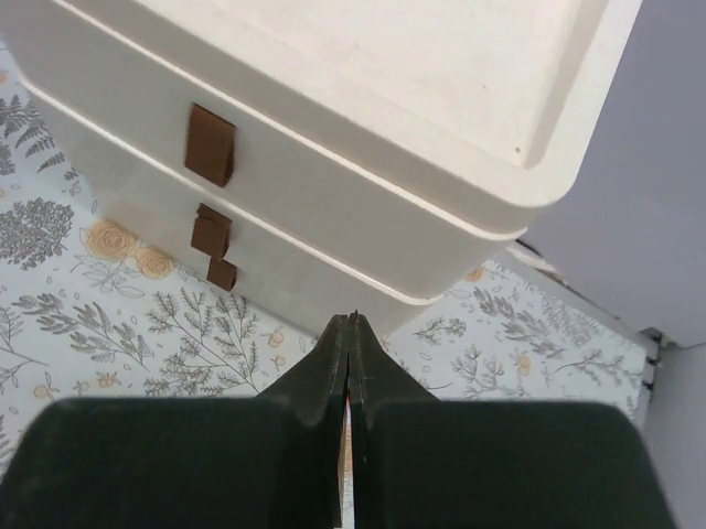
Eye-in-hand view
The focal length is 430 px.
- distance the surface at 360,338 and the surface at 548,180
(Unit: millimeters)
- Estimated: 97 mm.
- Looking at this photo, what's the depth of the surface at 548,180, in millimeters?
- I'd say 159 mm.
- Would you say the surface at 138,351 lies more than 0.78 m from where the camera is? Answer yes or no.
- No.
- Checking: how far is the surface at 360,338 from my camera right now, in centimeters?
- Around 11.7 cm.
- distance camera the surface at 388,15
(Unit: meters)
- Its depth is about 0.189 m.
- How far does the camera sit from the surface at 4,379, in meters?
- Around 0.306 m.
